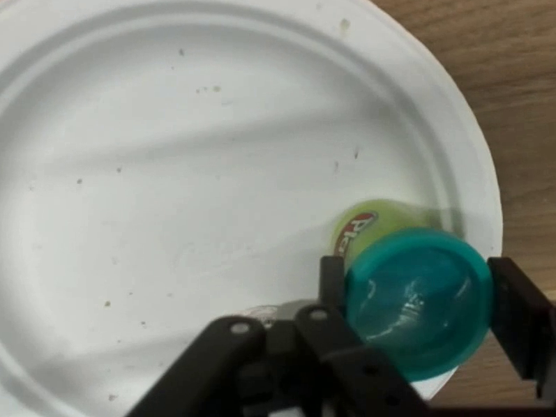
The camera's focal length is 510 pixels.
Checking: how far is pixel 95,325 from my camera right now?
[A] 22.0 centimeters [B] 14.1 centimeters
A
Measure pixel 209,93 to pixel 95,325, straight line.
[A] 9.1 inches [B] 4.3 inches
B
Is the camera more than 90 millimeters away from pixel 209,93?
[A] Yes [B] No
A
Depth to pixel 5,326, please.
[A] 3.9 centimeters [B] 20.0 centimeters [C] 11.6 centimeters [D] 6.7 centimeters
B
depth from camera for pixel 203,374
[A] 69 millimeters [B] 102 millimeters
B
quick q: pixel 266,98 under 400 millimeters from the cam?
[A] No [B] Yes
B
